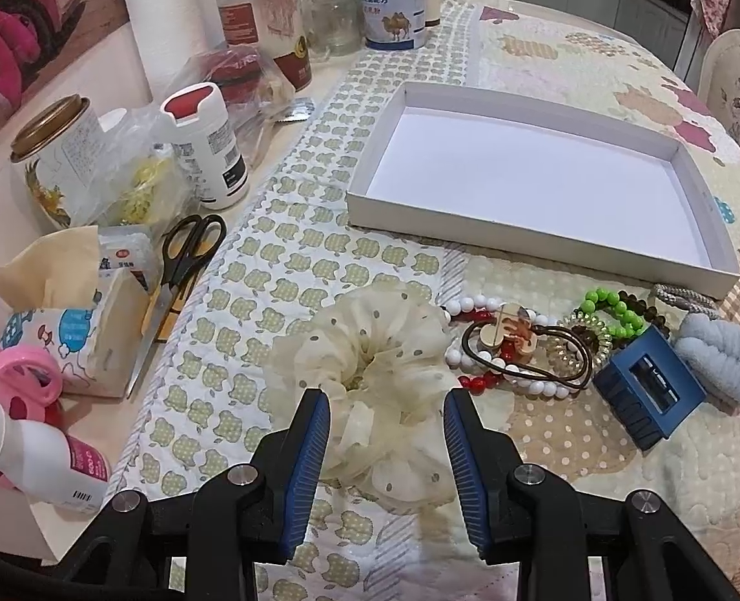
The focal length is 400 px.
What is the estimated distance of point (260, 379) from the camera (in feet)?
0.794

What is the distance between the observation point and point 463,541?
180mm

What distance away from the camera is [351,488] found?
20.2cm

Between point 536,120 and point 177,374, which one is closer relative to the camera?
point 177,374

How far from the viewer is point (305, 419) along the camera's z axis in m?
0.103

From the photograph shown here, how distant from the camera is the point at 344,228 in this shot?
0.312m

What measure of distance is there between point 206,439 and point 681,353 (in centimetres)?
31.3

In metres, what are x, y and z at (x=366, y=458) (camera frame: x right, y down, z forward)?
(-0.002, 0.078, 0.186)

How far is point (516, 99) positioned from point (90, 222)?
0.432 meters

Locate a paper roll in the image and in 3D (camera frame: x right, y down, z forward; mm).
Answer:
(161,13), at (-231, -309, 304)

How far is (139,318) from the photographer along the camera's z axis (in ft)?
0.878

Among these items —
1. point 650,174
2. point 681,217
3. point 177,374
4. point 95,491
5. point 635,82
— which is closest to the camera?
point 95,491

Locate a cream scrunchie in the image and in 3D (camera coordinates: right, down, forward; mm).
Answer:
(368, 374), at (-1, 40, 213)

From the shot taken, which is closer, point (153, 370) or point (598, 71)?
point (153, 370)

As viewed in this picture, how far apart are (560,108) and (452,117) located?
122mm

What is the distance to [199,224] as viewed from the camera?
321 mm

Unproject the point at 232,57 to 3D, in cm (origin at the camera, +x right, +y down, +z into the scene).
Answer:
(-14.9, -25.8, 34.9)

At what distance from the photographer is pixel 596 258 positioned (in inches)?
10.12

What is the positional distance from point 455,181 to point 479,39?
427 millimetres
